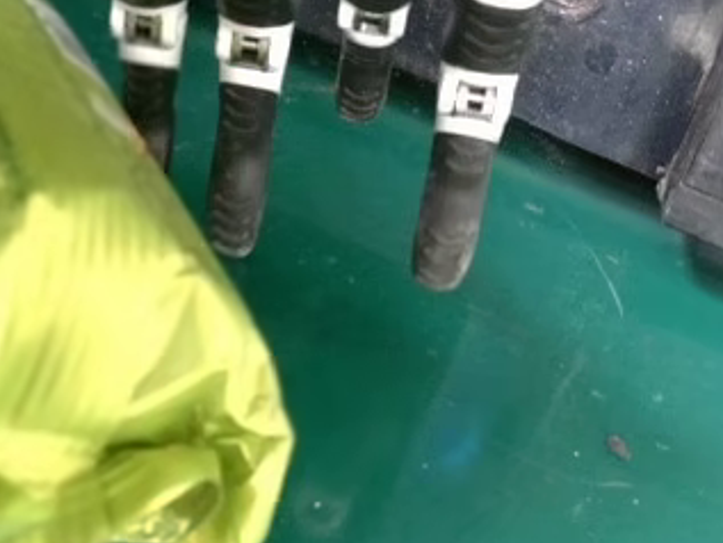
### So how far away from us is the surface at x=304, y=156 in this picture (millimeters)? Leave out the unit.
227

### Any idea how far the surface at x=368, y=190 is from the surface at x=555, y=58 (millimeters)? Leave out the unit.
67

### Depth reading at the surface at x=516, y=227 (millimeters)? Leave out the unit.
226

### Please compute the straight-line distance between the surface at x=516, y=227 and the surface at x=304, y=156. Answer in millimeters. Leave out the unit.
60

